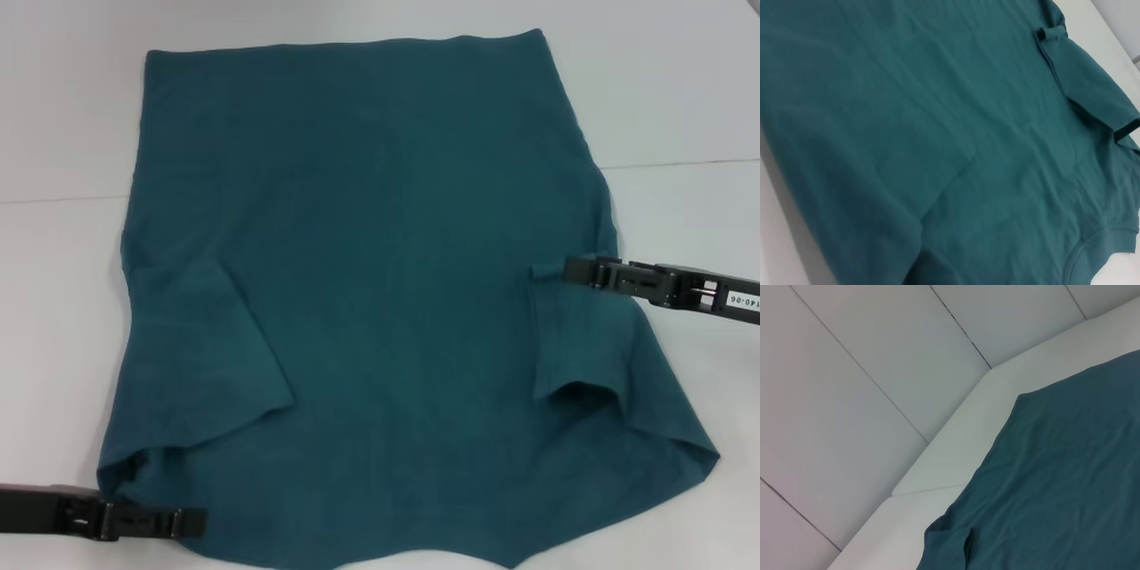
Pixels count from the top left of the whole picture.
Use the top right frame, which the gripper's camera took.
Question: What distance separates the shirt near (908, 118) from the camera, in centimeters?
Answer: The camera is 25.7 cm from the shirt near (908, 118).

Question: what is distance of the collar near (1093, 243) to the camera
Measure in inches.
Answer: About 13.0 in from the camera.

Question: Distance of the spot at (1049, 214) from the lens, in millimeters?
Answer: Approximately 310 mm.

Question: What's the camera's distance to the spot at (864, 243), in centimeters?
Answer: The camera is 19.1 cm from the spot at (864, 243).

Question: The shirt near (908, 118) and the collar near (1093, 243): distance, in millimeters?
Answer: Around 206 mm.

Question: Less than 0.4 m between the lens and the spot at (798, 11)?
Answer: yes

